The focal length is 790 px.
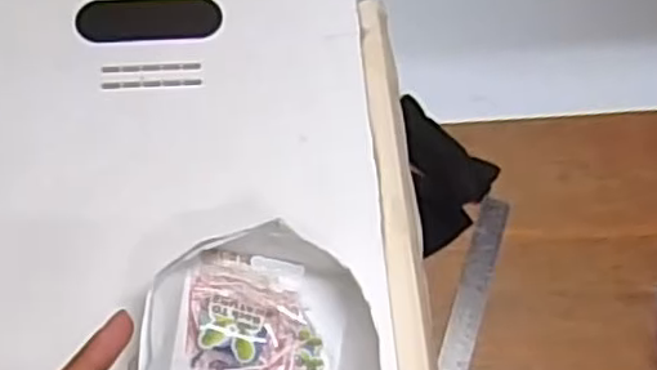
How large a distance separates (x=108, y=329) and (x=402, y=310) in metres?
0.324

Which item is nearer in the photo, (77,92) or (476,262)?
(77,92)

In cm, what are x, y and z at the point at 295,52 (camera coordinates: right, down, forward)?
(-3.0, -10.9, 68.2)

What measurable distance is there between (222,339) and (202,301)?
0.110ft

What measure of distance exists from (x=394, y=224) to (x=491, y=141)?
25.5 centimetres

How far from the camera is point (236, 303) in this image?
0.573 metres

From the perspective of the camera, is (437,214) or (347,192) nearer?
(347,192)

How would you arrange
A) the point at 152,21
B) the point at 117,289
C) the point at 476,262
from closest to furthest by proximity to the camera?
the point at 117,289, the point at 152,21, the point at 476,262

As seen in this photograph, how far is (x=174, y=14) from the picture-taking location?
0.686m

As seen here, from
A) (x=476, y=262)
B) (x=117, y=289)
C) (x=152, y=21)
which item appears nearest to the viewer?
(x=117, y=289)

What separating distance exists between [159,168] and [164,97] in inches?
2.37

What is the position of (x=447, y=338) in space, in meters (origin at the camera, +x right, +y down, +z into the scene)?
(0.110, 0.147, 0.781)

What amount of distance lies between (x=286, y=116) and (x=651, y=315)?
41.8 centimetres

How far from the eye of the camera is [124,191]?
0.628 m

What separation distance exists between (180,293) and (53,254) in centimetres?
11.4

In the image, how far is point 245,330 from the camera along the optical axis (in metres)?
0.559

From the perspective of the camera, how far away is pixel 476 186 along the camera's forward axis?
0.840 metres

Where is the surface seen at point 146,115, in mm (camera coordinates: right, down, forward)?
(-150, -58, 647)

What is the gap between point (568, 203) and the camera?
0.860m

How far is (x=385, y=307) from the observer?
0.602 metres

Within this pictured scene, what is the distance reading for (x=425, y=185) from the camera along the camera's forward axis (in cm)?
83.8

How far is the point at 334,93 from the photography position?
2.203ft
